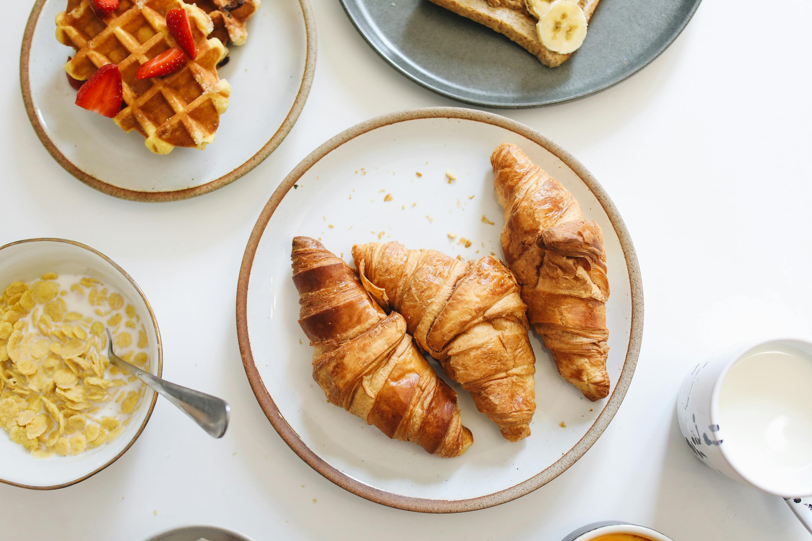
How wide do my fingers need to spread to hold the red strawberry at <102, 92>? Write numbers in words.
One inch.
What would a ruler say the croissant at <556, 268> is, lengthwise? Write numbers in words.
Seven inches.
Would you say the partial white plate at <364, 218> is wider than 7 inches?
Yes.
